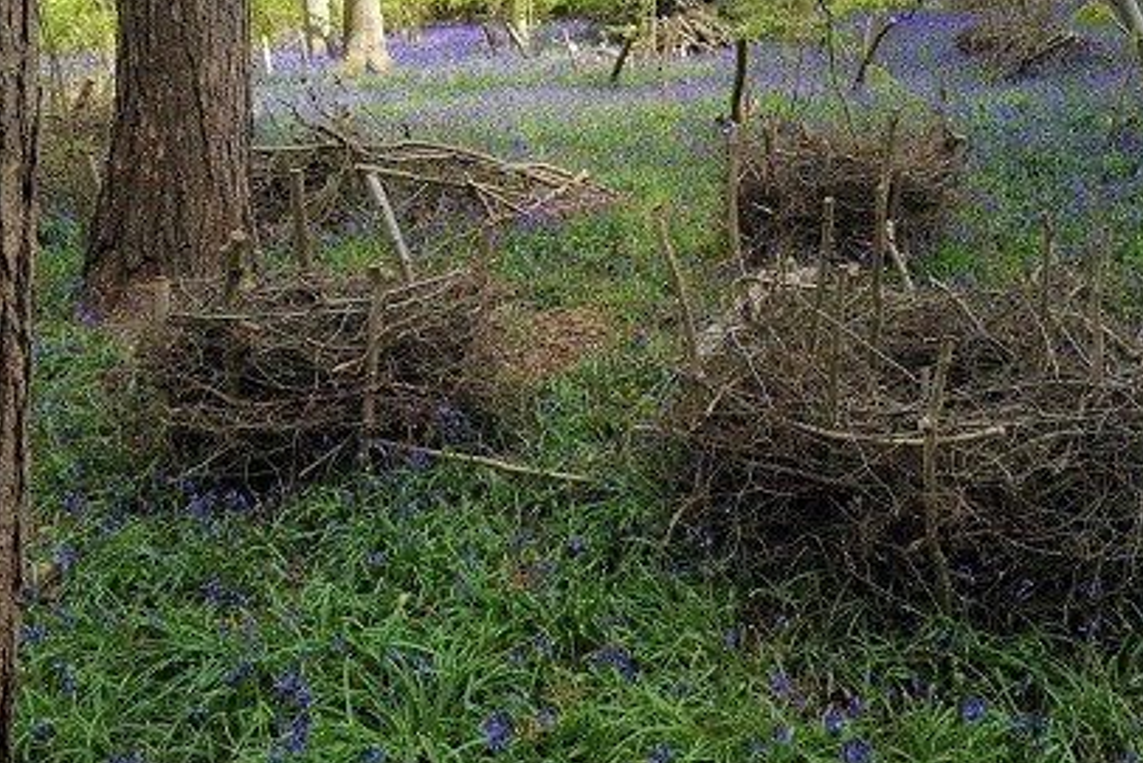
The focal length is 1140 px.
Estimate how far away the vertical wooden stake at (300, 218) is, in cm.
392.2
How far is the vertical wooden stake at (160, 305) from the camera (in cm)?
364.1
